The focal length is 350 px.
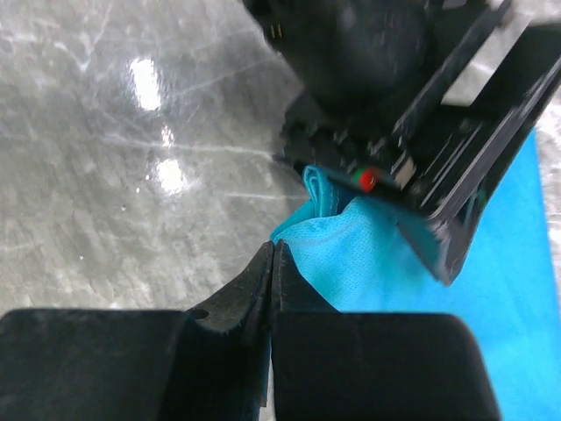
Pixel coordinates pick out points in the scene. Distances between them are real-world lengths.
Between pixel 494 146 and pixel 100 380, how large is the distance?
13.7 centimetres

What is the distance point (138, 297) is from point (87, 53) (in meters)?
0.164

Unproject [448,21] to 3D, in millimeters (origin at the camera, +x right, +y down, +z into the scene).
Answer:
(63, -74, 134)

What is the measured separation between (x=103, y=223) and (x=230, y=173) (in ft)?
0.301

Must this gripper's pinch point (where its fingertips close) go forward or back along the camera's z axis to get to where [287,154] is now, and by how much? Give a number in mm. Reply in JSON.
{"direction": "forward", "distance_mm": 26}

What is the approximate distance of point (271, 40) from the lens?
130 mm

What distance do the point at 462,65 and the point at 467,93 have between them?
12.3 centimetres

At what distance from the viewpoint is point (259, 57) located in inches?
8.89

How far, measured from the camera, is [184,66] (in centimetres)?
22.4

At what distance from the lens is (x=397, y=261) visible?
0.729ft

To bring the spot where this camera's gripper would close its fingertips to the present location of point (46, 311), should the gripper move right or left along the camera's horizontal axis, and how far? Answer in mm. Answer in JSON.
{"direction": "left", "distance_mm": 19}

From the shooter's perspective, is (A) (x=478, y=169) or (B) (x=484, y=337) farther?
(B) (x=484, y=337)

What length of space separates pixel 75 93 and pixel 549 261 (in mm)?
342

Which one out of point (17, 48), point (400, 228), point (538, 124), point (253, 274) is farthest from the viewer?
point (538, 124)

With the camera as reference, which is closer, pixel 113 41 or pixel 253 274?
pixel 253 274

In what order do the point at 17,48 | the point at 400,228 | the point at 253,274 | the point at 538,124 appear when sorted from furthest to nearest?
the point at 538,124
the point at 17,48
the point at 400,228
the point at 253,274

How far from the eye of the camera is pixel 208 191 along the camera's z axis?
23.2 centimetres

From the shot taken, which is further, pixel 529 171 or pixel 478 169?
pixel 529 171

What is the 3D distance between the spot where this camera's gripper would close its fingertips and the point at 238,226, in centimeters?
9.1

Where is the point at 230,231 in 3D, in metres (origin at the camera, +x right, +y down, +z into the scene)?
(-0.038, 0.016, 0.235)

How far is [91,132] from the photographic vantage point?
224 millimetres

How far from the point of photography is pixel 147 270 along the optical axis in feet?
0.769

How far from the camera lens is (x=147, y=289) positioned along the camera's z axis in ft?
0.773

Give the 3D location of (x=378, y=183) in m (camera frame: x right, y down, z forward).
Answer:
(0.036, -0.010, 0.138)

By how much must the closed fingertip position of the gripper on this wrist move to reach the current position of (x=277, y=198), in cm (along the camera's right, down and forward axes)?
(-0.2, -2.5, 8.6)

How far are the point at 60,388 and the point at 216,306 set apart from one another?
52 mm

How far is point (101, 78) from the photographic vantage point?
0.727 ft
